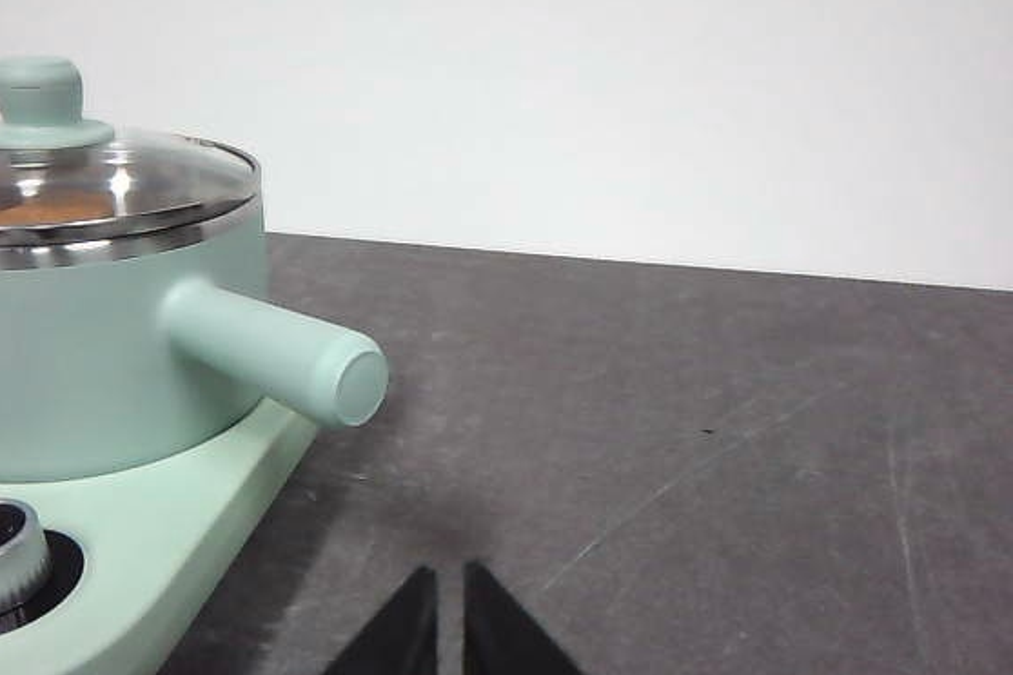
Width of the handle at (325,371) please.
approximately 2.7 cm
